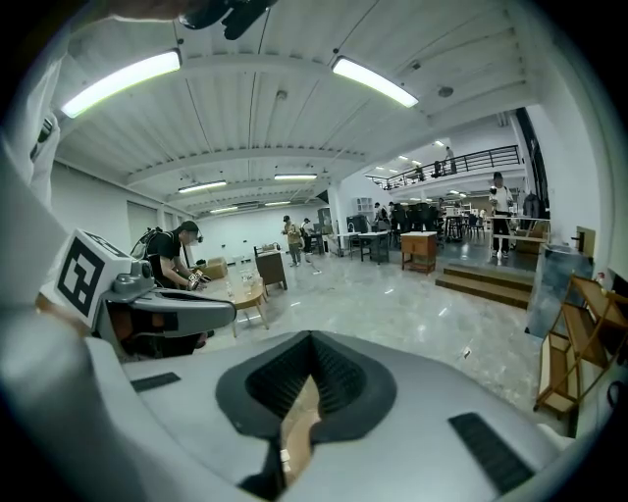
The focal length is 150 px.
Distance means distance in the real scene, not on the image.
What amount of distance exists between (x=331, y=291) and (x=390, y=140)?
3.33 metres

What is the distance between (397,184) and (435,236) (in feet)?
9.95

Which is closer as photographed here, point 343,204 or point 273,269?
point 273,269

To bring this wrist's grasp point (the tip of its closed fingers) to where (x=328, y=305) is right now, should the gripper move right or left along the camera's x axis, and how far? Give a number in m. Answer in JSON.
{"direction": "right", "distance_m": 0.210}

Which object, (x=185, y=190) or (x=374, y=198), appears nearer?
(x=185, y=190)

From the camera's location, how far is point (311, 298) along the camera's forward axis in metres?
2.30

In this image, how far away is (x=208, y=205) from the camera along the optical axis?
4330mm

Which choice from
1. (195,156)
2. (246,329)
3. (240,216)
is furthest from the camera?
(240,216)

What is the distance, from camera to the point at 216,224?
4522 millimetres

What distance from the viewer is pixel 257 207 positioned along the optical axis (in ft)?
15.60

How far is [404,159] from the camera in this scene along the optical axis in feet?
12.60

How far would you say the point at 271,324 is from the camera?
1.74 meters

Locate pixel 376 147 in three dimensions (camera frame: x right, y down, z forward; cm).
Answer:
(146.1, -255.2, 286.3)

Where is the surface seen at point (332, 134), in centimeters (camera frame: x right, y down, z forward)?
(34.8, -230.2, 233.1)

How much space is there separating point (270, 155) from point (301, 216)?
270.1 cm

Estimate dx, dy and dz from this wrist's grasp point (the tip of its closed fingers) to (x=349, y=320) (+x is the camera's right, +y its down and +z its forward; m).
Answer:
(0.421, 0.677, 1.499)

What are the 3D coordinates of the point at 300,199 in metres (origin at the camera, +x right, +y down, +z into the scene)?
(-0.458, -2.021, 5.040)

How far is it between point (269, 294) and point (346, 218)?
351.1 cm

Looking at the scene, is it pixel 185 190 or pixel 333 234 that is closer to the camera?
pixel 185 190

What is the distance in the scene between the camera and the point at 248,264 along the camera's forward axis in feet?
15.78

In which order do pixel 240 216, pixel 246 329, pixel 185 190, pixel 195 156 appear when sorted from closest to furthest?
pixel 246 329 < pixel 195 156 < pixel 185 190 < pixel 240 216

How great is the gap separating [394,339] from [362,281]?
1.49 meters

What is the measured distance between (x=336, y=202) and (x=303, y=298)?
11.662 feet

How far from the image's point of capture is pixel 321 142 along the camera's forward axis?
8.458 feet

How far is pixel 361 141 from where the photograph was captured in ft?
8.63

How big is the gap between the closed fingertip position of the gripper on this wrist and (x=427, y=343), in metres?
1.50

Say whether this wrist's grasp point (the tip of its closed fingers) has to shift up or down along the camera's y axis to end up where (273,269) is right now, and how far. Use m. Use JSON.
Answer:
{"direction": "down", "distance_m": 0.172}
